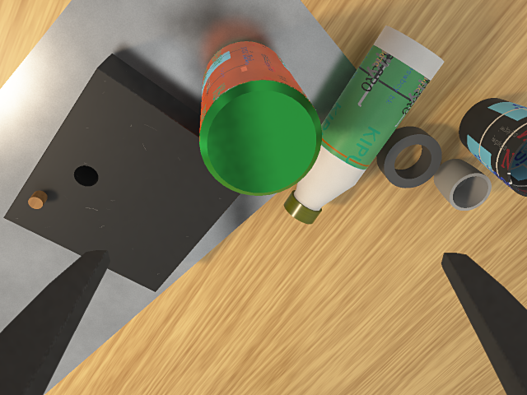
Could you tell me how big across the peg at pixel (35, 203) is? 1.0 cm.
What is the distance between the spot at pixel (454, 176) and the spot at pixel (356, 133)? 11.2 cm.
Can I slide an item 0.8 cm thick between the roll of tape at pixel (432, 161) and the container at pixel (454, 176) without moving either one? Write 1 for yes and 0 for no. 1
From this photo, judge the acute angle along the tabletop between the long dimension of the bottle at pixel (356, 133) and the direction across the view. 60°.
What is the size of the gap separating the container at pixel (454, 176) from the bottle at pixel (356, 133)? 7.6 cm.
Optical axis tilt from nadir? 30°.
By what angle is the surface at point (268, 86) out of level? 44°.
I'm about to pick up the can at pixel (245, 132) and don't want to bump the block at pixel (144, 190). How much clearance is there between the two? 0.8 cm.
